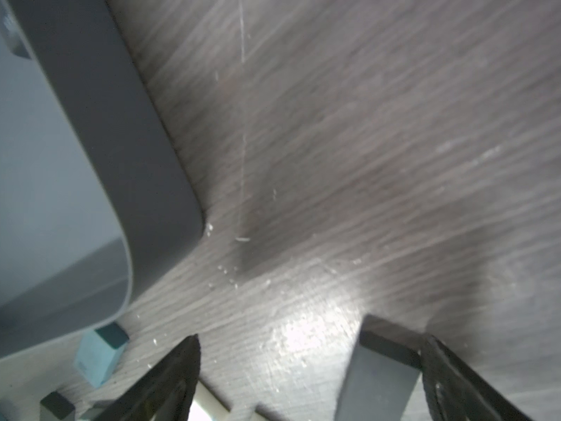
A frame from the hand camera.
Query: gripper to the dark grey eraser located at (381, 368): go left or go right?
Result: right
